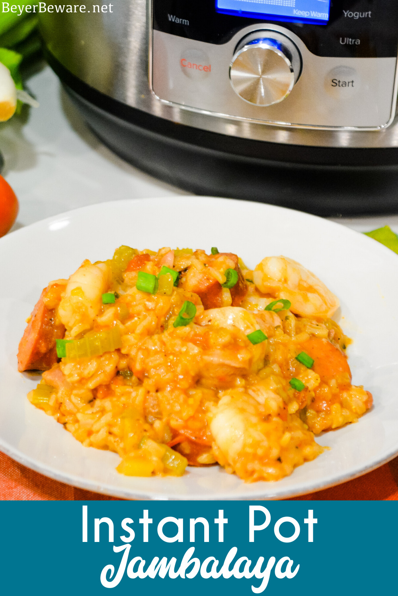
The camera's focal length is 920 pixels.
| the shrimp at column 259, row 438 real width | 4 cm. |
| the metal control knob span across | 4 cm. |
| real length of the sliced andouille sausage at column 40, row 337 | 4 cm. |
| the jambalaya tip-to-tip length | 17 cm. |
